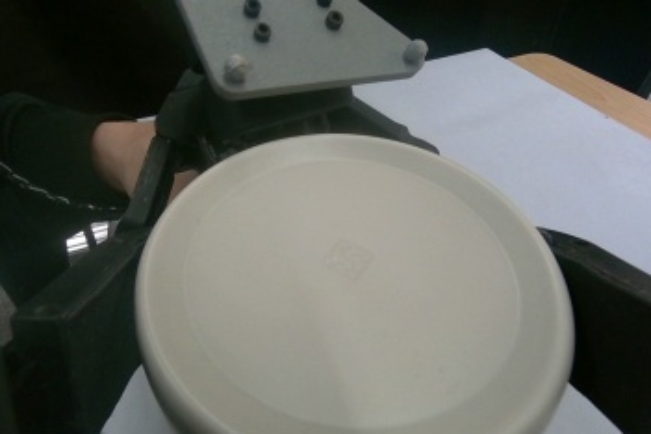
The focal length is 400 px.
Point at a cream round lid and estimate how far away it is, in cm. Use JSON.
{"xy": [355, 316], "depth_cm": 6.9}
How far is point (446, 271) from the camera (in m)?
0.075
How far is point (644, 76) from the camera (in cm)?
115.7
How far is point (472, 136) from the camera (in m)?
0.400
